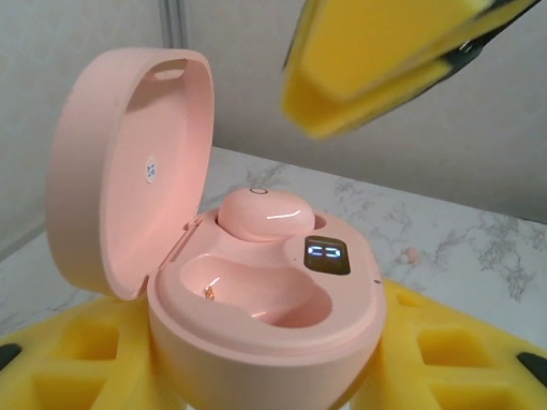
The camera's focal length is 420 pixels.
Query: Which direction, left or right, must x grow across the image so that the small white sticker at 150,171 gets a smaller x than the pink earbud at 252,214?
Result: right
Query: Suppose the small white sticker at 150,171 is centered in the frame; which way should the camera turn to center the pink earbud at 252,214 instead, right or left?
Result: right
